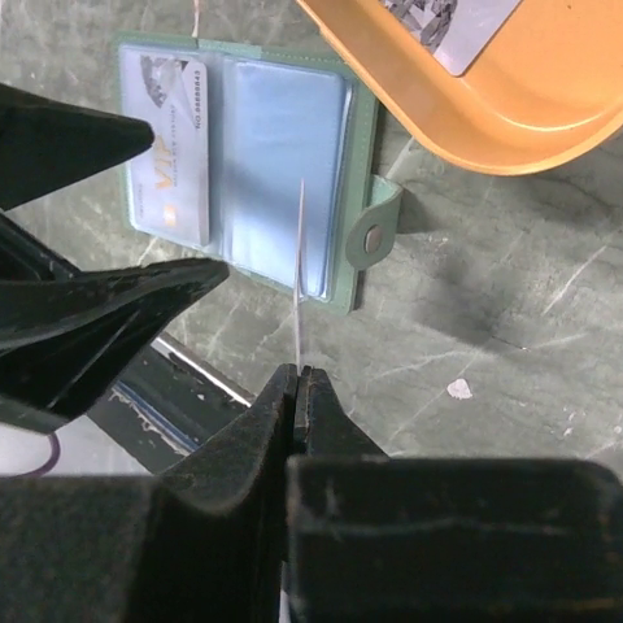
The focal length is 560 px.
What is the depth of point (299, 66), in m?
0.23
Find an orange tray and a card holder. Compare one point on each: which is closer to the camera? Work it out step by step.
Orange tray: at (584, 59), depth: about 16.2 cm
Card holder: at (290, 109), depth: about 22.6 cm
Comparison: 16.2 < 22.6
Answer: orange tray
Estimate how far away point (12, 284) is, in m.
0.15
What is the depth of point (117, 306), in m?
0.17
